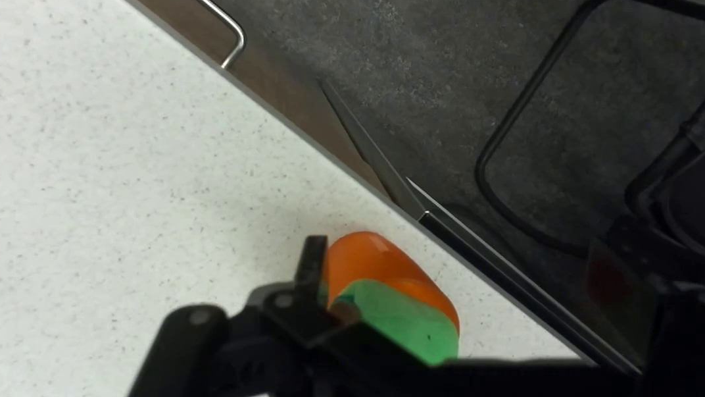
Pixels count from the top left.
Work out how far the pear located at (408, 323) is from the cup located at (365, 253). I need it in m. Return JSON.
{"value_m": 0.067}

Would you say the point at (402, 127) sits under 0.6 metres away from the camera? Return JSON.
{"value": false}

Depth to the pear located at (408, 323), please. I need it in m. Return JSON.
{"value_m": 0.211}

